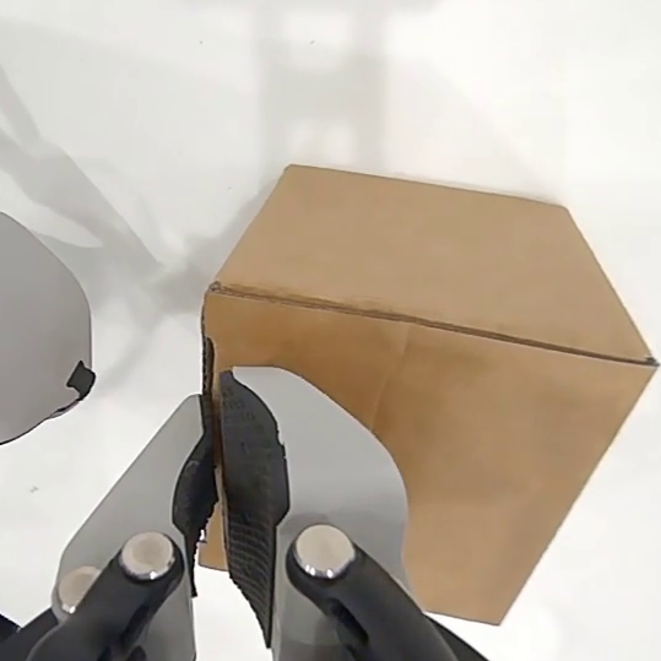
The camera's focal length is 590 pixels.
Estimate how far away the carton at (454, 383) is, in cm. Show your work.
Actual span: about 9.1 cm
Edges: (235, 248), (593, 469)
Apparent span = sqrt((593 - 235)^2 + (469 - 248)^2) = 421 px
Depth = focal length * actual span / apparent span = 590 * 9.1 / 421 = 12.8 cm
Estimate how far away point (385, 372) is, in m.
0.12
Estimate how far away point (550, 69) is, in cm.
14.0
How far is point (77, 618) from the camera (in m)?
0.08
